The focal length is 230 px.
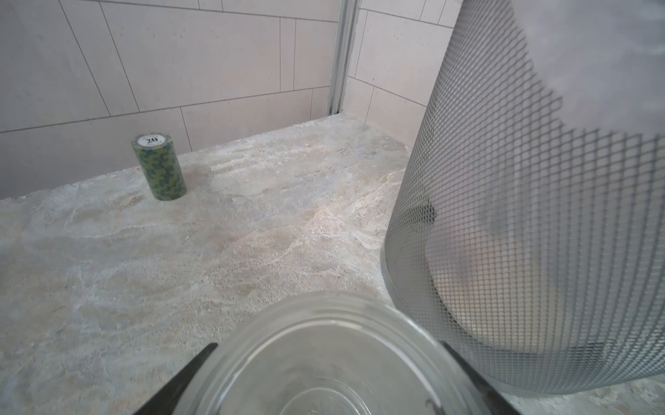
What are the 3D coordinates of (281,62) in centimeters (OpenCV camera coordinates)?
(-8.8, -32.0, 50.6)

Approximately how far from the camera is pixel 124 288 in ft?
0.721

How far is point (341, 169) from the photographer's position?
1.368ft

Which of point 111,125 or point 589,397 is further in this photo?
point 111,125

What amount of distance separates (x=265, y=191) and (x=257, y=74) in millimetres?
283

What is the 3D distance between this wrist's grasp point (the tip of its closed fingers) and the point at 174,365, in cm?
15.5

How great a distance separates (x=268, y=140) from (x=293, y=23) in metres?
0.237

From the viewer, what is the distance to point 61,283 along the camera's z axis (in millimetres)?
216

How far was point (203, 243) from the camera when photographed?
268 mm

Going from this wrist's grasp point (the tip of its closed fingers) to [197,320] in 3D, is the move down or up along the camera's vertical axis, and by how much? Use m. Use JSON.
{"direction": "down", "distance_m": 0.033}

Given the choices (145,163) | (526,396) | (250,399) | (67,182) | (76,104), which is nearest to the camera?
(250,399)

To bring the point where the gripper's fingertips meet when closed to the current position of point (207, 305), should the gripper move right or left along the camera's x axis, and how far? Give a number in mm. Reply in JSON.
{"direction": "left", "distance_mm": 108}

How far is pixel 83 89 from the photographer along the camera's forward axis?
0.324 meters

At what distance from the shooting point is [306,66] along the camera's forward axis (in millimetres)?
548

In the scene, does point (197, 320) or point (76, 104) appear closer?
point (197, 320)

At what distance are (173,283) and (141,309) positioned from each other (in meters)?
0.031

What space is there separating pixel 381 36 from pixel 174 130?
18.20 inches

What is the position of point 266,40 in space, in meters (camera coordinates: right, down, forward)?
(-0.111, -0.333, 0.462)

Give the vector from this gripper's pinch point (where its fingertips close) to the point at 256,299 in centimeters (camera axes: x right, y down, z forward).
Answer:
(-6.5, 2.2, 13.4)

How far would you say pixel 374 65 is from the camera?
1.763ft

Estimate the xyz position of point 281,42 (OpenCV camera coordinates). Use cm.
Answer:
(-8.5, -34.5, 48.3)

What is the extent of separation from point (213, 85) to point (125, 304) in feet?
1.253

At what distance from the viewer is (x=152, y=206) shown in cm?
29.8

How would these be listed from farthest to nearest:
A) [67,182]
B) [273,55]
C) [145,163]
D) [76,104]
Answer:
[273,55] > [67,182] > [76,104] > [145,163]

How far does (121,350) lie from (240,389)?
0.601 feet

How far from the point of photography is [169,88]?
393mm

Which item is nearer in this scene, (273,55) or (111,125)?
(111,125)
